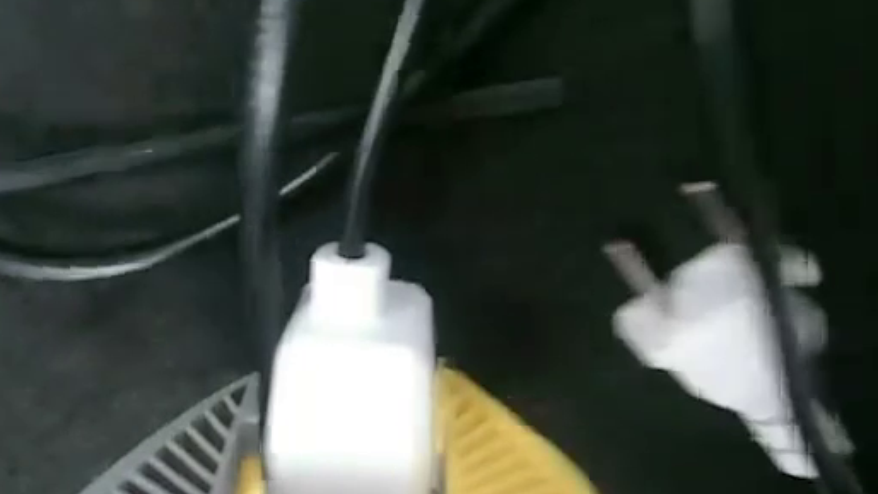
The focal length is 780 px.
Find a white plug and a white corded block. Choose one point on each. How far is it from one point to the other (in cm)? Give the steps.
White plug: pixel (702, 327), depth ≈ 11.1 cm
White corded block: pixel (349, 450), depth ≈ 9.5 cm
Offset in the image plane ≈ 5.3 cm
Depth offset = 11.1 - 9.5 = 1.6 cm
Straight-line distance = sqrt(offset in the image plane^2 + depth offset^2) = sqrt(5.3^2 + 1.6^2) = 5.5 cm
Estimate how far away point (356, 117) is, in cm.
10.8
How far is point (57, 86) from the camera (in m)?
0.110
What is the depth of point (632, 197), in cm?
11.2
